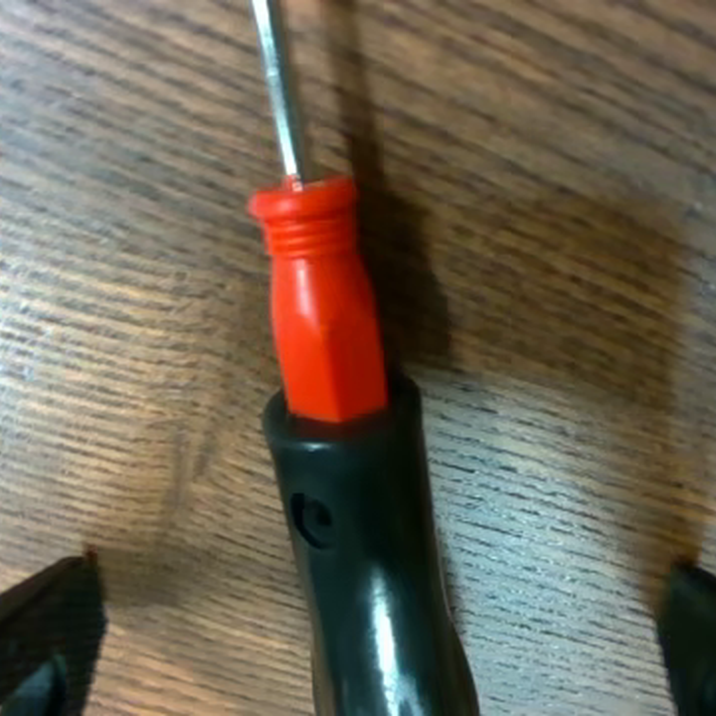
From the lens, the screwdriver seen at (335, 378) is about 6.5 centimeters away.
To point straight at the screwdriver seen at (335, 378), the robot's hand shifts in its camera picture up.
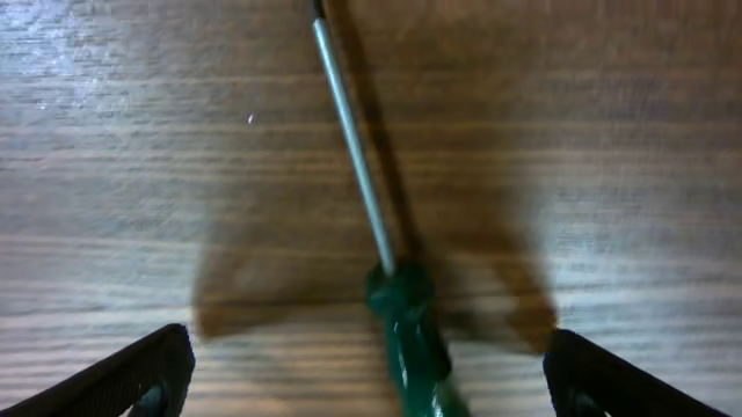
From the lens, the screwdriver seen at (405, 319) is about 8.5 centimeters away.
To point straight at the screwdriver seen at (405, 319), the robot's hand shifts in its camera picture up.
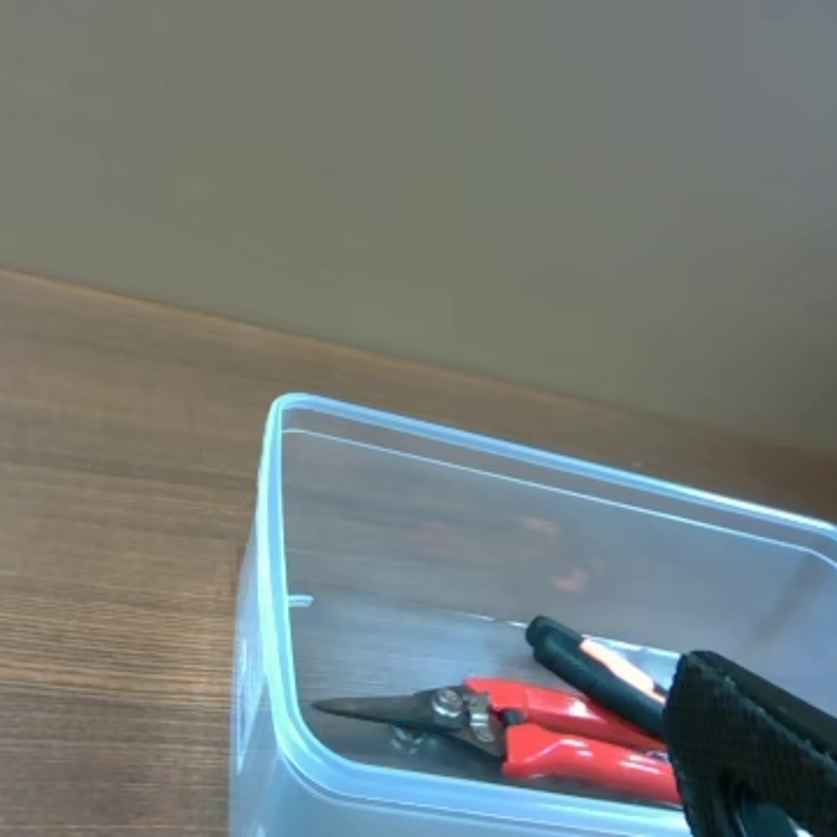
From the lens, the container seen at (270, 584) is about 22.6 centimeters away.
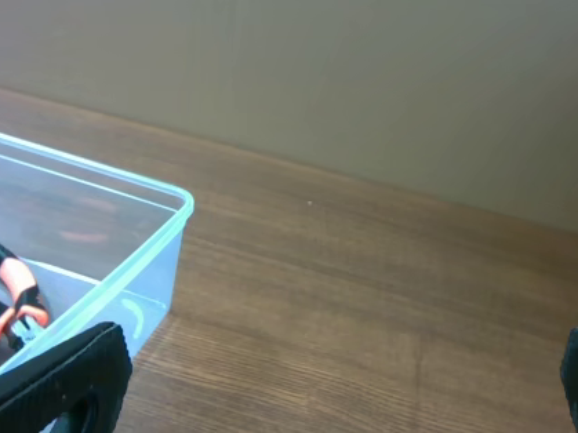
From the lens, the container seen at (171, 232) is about 26.7 centimeters away.
